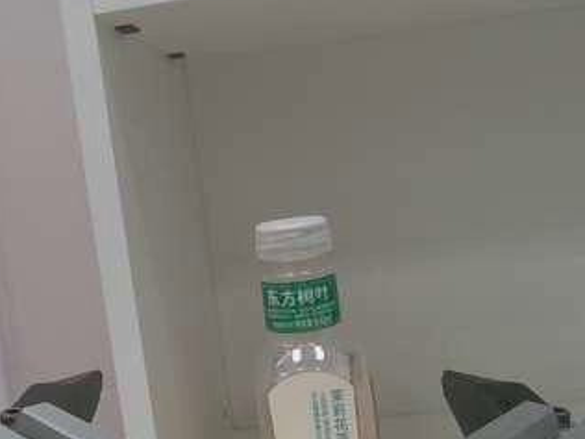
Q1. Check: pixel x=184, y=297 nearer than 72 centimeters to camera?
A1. yes

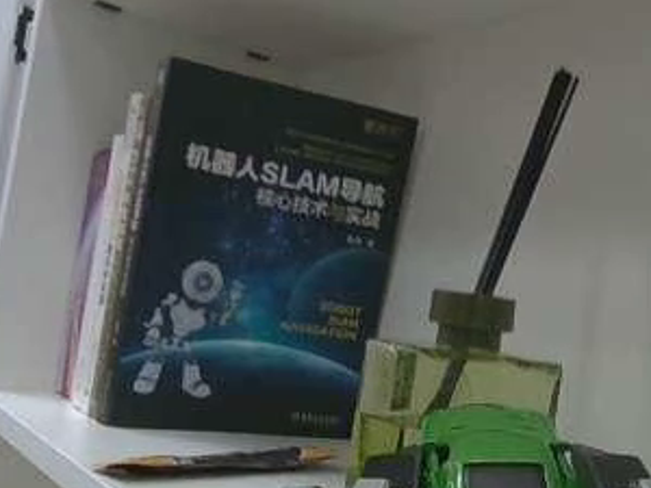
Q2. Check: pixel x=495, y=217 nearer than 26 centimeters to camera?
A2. no

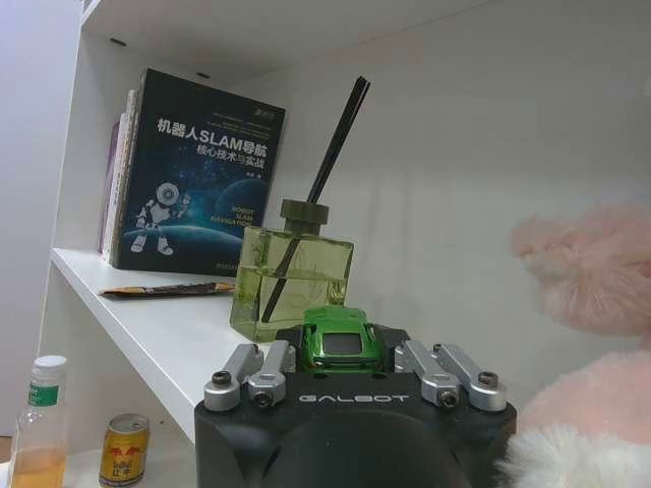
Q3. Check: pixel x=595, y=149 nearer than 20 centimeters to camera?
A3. no

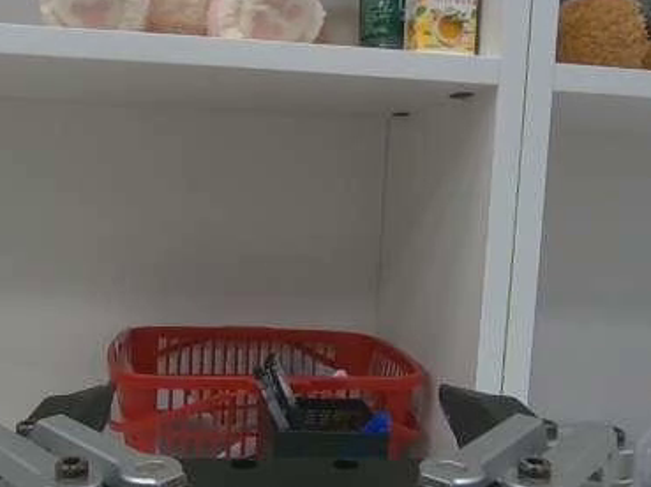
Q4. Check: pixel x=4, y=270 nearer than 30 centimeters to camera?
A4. no

